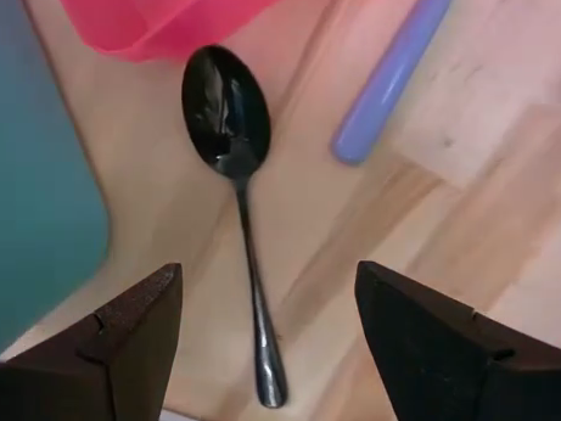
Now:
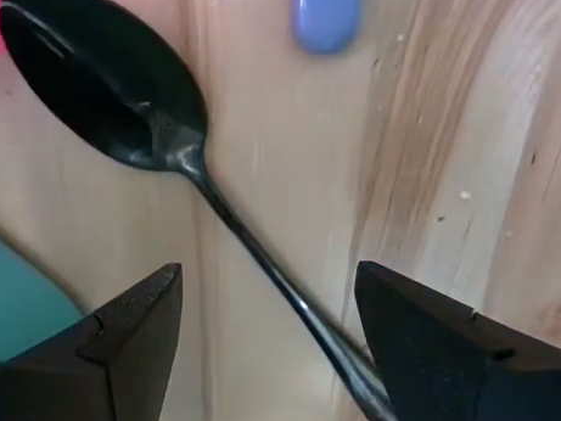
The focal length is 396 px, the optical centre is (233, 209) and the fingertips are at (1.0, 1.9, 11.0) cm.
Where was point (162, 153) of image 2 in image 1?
[229, 164]
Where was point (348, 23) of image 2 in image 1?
[362, 154]
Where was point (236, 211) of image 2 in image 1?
[250, 216]
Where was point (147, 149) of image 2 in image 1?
[221, 158]
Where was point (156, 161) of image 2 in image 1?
[223, 166]
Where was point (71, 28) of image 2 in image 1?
[225, 76]
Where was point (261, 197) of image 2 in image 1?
[268, 216]
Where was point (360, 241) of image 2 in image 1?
[308, 271]
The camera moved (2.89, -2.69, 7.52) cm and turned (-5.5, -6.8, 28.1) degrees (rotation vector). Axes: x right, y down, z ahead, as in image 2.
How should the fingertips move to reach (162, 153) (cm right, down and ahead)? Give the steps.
Same point in image 1: (229, 164)
Lens distortion: small
Without the rotation = (229, 164) rotated by (5.5, 6.8, -28.1) degrees = (244, 122)
Parallax in x = 244 − 162 = 82 px
Pixels from centre = 244 − 233 = 11 px
Depth = (focal length × move right − pixels from centre × move ahead) ÷ parallax = (396 × 2.89 − 11 × 7.52) ÷ 82 = (1144.44 − 82.72) ÷ 82 = 1061.72 ÷ 82 = 12.9 cm
Right of the camera = (x − centre x) × depth ÷ focal length = (162 − 233) × 12.9 ÷ 396 = -2.3 cm
Down from the camera = (y − centre y) × depth ÷ focal length = (153 − 209) × 12.9 ÷ 396 = -1.8 cm
Offset = (right, down, depth) − fingertips = (-2.3, -1.8, 12.9) − (1.0, 1.9, 11.0) = (-3.3, -3.7, 1.9) cm
Between the fingers? no
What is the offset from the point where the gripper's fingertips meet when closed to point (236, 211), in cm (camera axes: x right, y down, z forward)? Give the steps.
Same point in image 1: (250, 216)
Lens distortion: small
Without the rotation = (250, 216) rotated by (5.5, 6.8, -28.1) degrees = (288, 159)
Parallax in x = 288 − 236 = 52 px
Pixels from centre = 288 − 233 = 55 px
Depth = (focal length × move right − pixels from centre × move ahead) ÷ parallax = (396 × 2.89 − 55 × 7.52) ÷ 52 = (1144.44 − 413.6) ÷ 52 = 730.84 ÷ 52 = 14.1 cm
Right of the camera = (x − centre x) × depth ÷ focal length = (236 − 233) × 14.1 ÷ 396 = 0.1 cm
Down from the camera = (y − centre y) × depth ÷ focal length = (211 − 209) × 14.1 ÷ 396 = 0.1 cm
Offset = (right, down, depth) − fingertips = (0.1, 0.1, 14.1) − (1.0, 1.9, 11.0) = (-0.9, -1.8, 3.1) cm
Between the fingers? no
